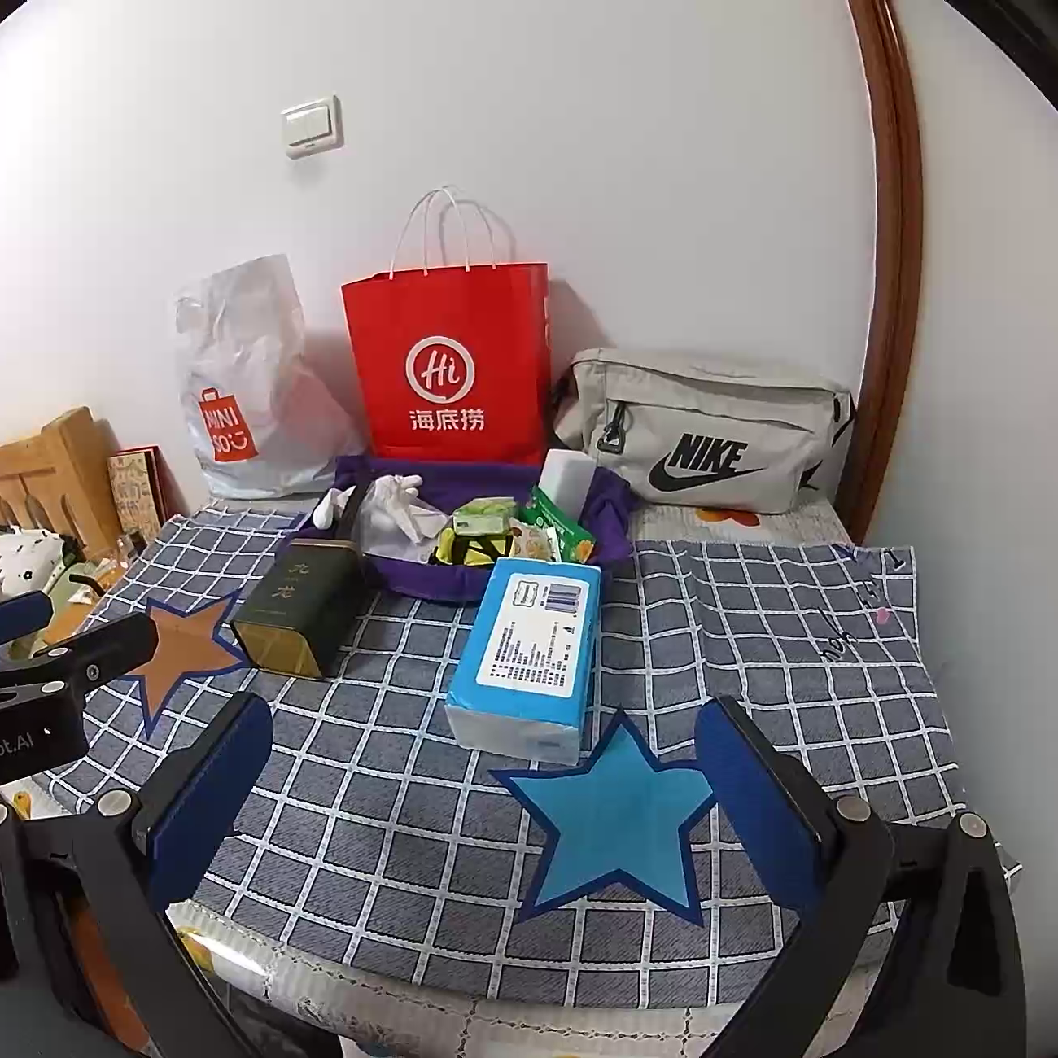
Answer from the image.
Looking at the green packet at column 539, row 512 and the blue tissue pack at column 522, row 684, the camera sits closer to the blue tissue pack.
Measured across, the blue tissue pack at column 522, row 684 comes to 9 cm.
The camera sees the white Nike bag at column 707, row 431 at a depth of 52 cm.
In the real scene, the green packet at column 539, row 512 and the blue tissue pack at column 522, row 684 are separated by 24 cm, point to point.
